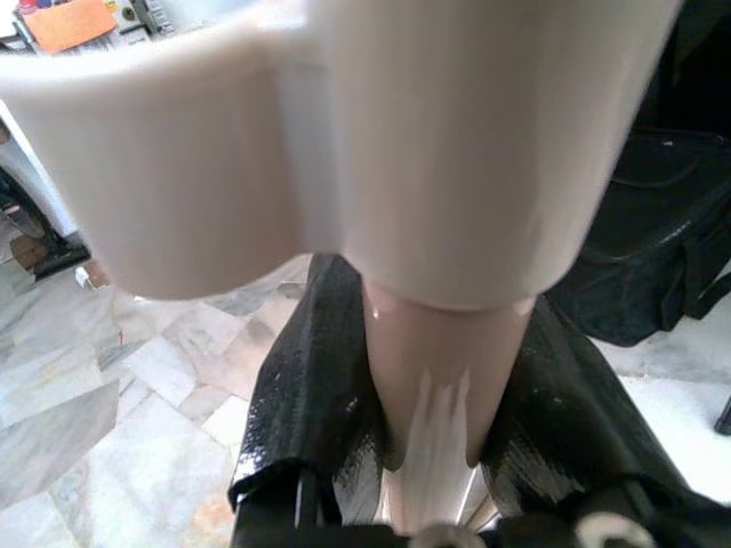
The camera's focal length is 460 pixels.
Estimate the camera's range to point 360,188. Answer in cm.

6.6 cm

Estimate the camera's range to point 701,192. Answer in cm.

88.0 cm

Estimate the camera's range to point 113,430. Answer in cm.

115.3 cm

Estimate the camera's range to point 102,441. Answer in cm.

114.0 cm

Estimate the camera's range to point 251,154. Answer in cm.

6.5 cm

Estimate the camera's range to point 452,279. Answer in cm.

6.6 cm

